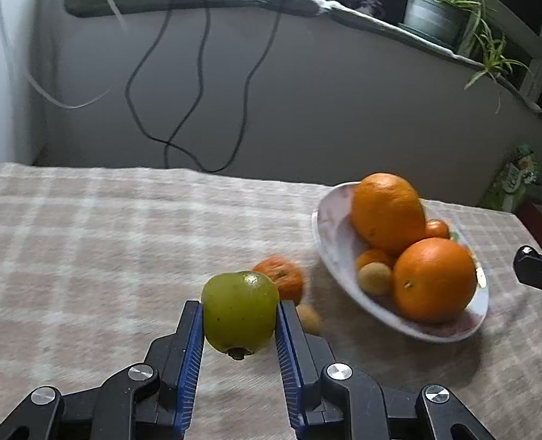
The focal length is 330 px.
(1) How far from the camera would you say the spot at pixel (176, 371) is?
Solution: roughly 7.7 cm
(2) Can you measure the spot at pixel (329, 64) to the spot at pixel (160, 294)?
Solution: roughly 50.4 cm
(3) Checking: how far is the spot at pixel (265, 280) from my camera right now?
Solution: roughly 12.4 cm
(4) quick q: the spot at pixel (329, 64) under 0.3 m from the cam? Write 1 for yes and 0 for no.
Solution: 0
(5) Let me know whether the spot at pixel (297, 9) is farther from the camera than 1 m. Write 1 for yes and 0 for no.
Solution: 0
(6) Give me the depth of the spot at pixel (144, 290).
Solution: roughly 20.4 cm
